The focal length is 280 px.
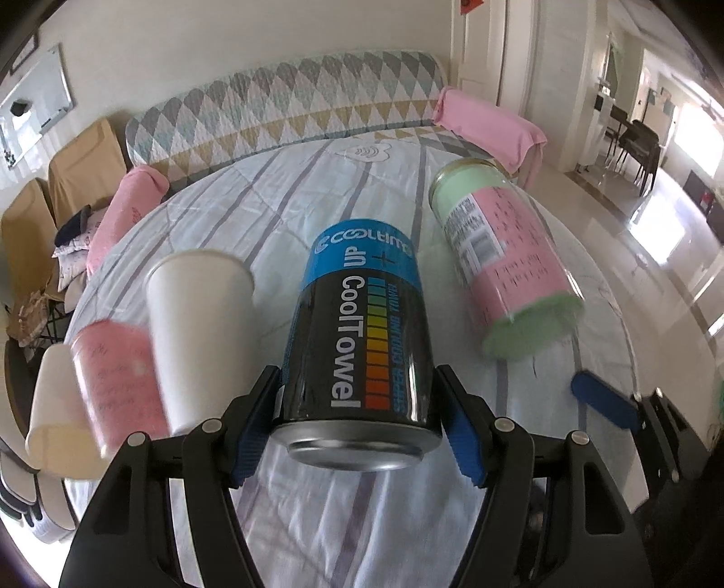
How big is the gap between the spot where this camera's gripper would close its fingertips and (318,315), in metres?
0.041

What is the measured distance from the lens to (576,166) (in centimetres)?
177.9

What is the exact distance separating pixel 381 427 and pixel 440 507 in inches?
3.14

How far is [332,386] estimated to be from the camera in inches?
3.21

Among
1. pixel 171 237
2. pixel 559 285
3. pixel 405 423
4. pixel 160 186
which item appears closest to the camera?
pixel 405 423

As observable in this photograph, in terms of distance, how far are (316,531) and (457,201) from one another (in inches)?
8.08

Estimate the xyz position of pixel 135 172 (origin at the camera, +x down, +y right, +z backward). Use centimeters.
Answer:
(-49.4, -86.2, -75.4)

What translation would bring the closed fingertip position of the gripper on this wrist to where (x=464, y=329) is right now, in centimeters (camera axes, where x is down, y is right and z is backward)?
(-1.5, 6.8, -3.5)

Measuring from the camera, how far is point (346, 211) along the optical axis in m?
0.235

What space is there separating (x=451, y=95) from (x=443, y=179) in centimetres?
136.6

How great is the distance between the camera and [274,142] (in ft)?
3.339

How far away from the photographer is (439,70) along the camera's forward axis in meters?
1.064

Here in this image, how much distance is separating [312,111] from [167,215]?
1.024 m

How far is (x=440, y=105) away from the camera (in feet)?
3.759

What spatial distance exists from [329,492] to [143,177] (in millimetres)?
1169

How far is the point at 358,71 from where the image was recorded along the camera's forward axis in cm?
96.3

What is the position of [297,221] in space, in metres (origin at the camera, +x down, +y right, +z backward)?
(-0.067, -0.051, -0.234)

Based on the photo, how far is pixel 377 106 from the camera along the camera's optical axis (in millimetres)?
1086

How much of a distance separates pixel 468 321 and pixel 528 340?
0.147ft

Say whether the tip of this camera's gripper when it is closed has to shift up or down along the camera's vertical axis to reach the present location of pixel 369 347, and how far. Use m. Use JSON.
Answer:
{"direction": "up", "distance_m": 0.019}

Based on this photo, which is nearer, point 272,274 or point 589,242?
point 272,274

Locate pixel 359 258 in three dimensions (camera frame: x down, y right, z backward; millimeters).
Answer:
(-17, 1, -119)

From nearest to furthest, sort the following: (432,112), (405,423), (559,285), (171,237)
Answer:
(405,423)
(559,285)
(171,237)
(432,112)

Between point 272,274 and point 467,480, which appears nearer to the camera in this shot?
point 467,480

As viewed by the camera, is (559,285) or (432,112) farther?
(432,112)

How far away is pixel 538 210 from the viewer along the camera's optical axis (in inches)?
9.40

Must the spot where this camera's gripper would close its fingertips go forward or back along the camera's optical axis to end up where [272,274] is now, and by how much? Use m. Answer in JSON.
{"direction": "forward", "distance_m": 0.070}
